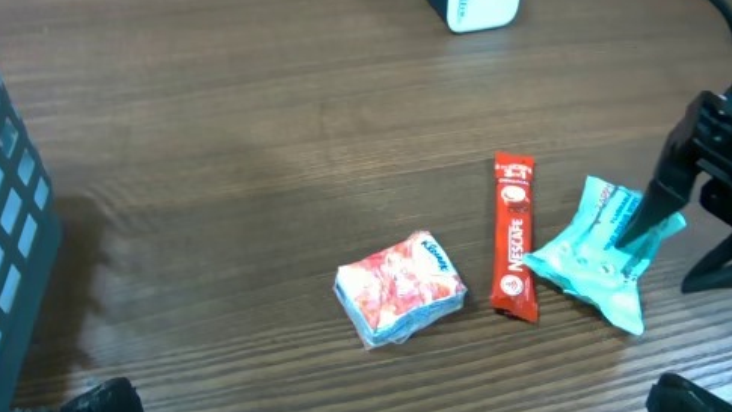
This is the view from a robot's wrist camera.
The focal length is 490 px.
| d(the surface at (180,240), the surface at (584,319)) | 11.3 in |
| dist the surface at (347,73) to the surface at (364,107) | 2.2 in |
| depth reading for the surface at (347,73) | 19.3 in |
